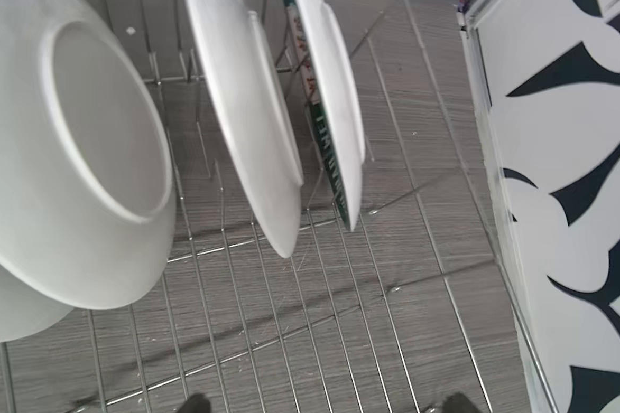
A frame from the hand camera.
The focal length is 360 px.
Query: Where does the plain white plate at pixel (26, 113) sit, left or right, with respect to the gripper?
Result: left
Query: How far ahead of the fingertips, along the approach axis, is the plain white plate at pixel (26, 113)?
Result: 0.091 m
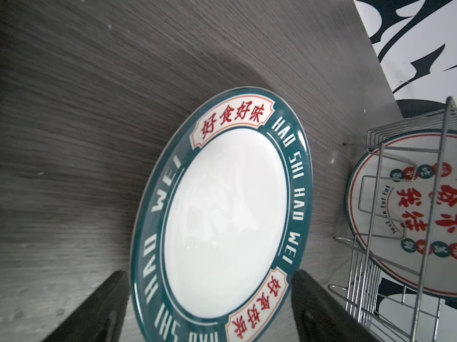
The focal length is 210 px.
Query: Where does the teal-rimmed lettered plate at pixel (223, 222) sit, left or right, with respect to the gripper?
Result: right
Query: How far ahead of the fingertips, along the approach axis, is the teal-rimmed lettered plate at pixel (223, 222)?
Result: 0.070 m
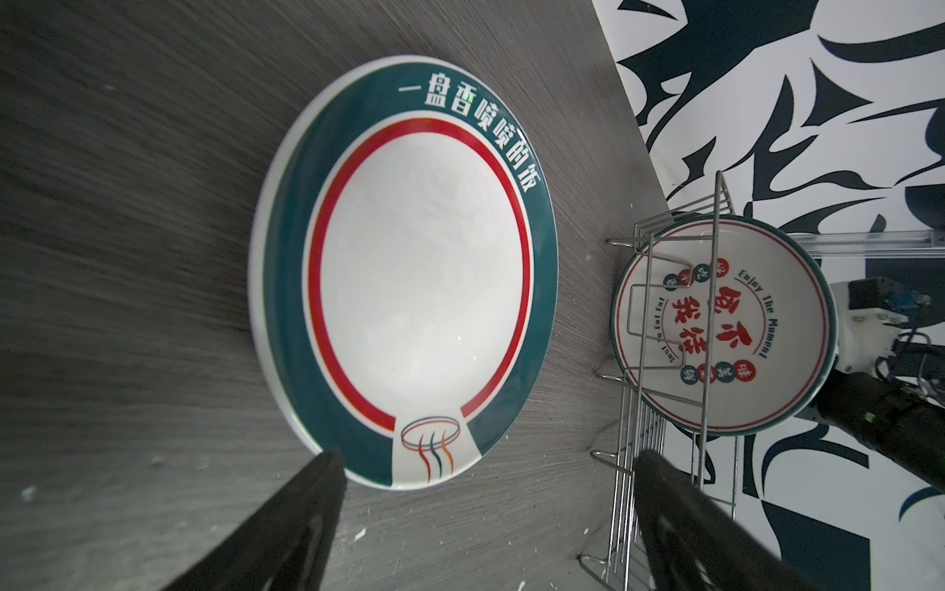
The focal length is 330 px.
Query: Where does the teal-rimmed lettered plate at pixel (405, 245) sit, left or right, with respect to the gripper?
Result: left
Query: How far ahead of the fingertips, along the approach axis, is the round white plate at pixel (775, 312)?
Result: 0.184 m
